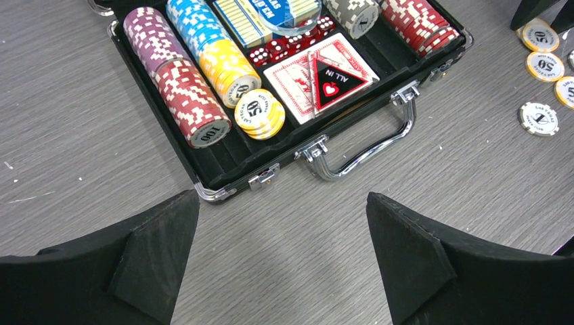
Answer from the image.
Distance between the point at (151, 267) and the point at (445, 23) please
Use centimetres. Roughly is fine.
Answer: 31
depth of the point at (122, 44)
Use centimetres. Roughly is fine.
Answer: 27
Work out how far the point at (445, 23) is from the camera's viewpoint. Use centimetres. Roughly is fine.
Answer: 27
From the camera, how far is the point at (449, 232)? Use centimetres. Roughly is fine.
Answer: 9
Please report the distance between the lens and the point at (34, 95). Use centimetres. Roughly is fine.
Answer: 28
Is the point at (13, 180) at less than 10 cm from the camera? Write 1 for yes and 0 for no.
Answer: 0
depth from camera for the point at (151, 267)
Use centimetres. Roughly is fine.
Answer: 10
